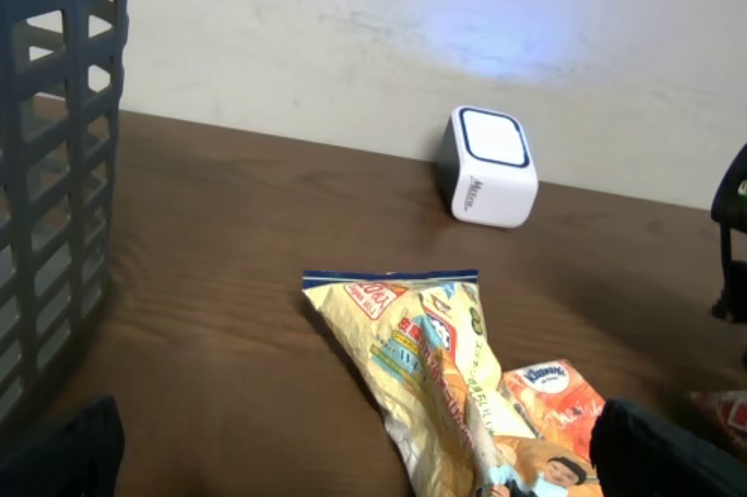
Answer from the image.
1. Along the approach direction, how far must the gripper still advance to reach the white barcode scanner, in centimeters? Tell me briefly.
Close to 41.8 centimetres.
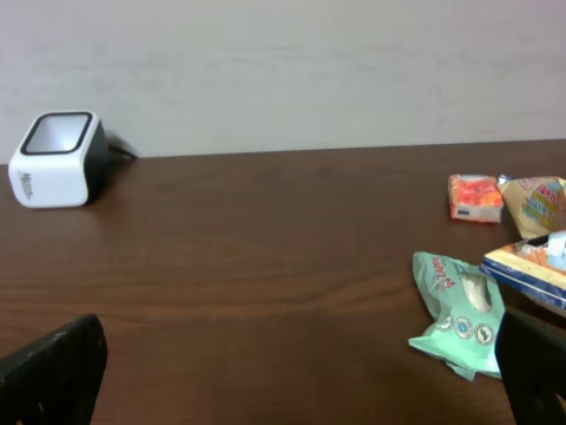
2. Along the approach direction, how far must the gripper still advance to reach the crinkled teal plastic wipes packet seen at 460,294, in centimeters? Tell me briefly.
Close to 16.1 centimetres.
